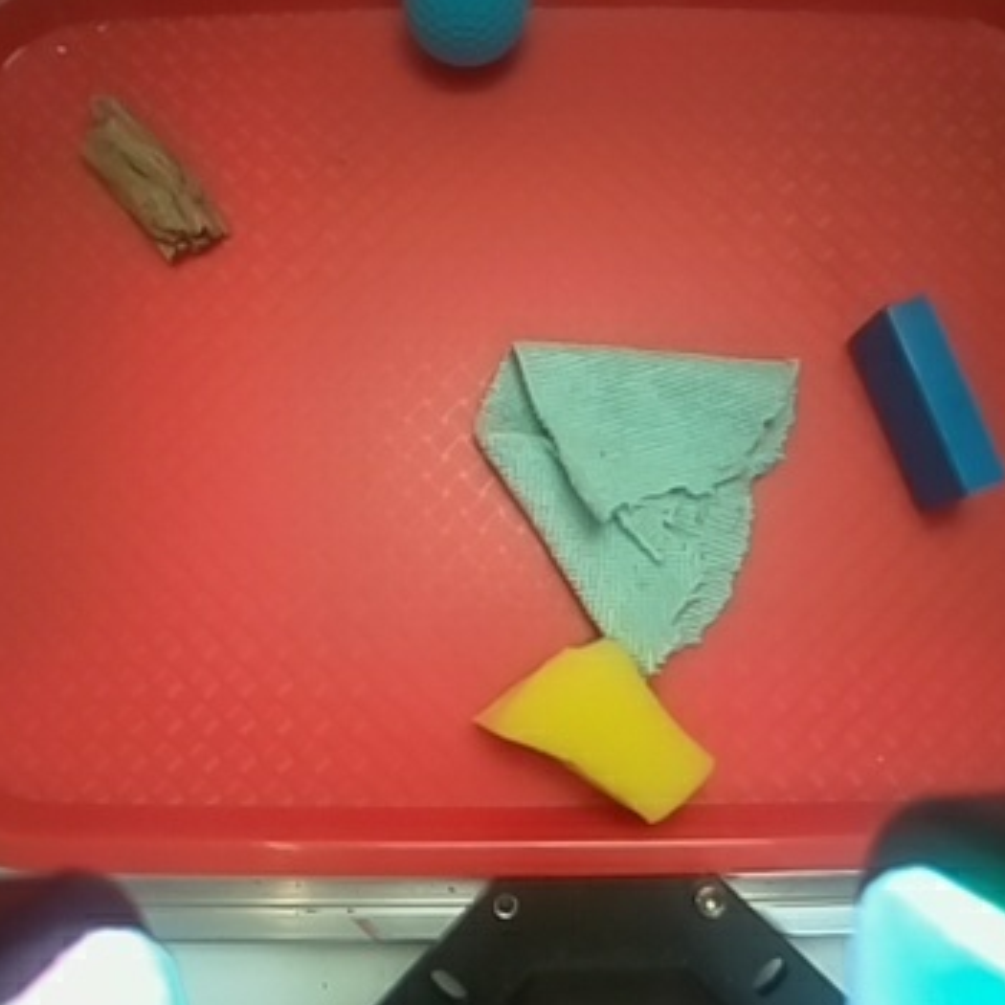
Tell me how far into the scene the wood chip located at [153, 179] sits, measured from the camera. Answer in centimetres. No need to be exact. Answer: 29 centimetres
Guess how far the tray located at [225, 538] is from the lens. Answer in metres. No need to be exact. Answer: 0.29 metres
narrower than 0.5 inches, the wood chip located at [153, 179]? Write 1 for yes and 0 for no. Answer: 0
